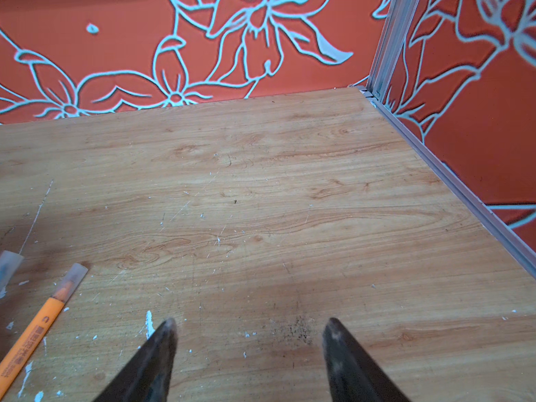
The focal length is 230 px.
Prompt: How far away from the fingertips is the translucent pen cap @ (67, 287)? Give it in mm. No need to be exact. Number only.
Response: 236

Prompt: For the orange pen, give the up-or-down offset from the gripper's boresight in the wrist image. Give it in mm. No need to be exact.
Response: down by 117

Prompt: The orange pen — left of the gripper or not?
Response: Yes.

